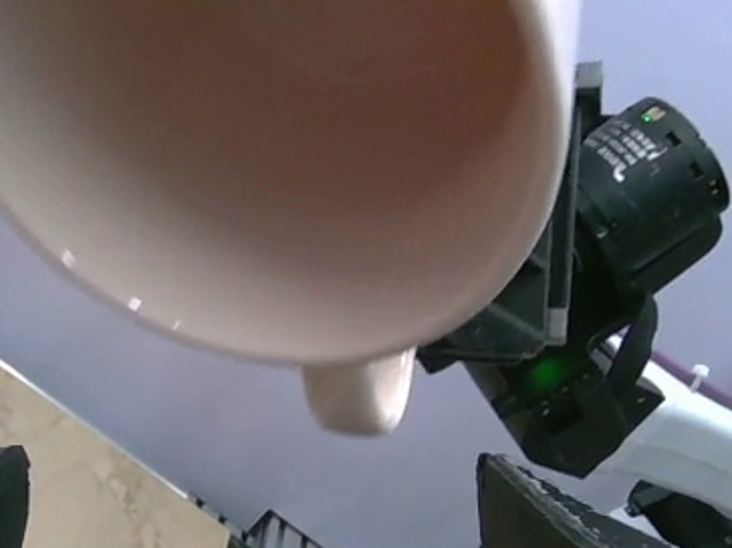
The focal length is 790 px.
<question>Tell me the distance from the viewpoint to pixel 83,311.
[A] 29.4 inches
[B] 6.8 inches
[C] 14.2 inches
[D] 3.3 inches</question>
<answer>A</answer>
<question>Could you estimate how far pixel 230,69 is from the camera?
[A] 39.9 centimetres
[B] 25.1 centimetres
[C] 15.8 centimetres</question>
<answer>C</answer>
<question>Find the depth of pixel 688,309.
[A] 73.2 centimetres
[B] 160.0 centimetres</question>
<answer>A</answer>
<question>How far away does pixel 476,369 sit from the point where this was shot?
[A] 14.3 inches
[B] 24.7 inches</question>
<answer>A</answer>
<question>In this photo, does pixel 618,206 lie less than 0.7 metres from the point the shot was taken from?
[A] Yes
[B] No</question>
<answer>A</answer>
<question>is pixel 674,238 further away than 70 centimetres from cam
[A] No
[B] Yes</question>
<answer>A</answer>
